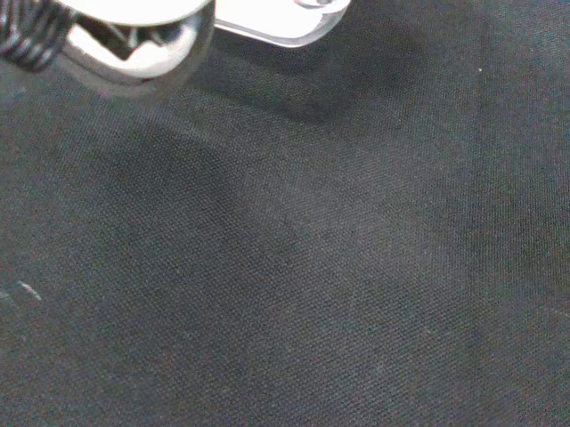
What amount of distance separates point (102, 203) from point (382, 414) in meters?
0.078

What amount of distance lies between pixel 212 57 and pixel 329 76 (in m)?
0.033

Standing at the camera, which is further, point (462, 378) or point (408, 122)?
point (408, 122)

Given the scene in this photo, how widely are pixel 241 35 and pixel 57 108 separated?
0.175ft

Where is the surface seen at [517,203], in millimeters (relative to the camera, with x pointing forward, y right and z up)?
(146, 61, 3)

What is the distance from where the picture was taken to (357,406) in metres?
0.117

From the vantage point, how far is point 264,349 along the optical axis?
0.118 meters

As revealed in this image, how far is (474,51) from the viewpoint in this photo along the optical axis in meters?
0.166

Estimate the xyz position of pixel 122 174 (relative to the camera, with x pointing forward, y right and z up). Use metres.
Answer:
(0.129, -0.039, 0.009)

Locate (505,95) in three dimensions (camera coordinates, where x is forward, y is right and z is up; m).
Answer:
(0.161, 0.064, 0.035)

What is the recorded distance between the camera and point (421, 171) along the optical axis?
0.476 feet

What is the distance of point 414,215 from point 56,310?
3.40 inches

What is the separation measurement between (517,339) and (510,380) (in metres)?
0.010

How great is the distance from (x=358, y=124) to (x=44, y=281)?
3.41 inches

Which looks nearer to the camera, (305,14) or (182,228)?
(182,228)

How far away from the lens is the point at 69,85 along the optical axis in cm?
13.6

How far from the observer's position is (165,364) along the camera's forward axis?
0.113 m

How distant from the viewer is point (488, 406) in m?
0.122

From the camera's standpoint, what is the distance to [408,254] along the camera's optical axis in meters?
0.134

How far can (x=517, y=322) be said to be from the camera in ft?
0.433

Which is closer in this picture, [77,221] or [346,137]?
[77,221]
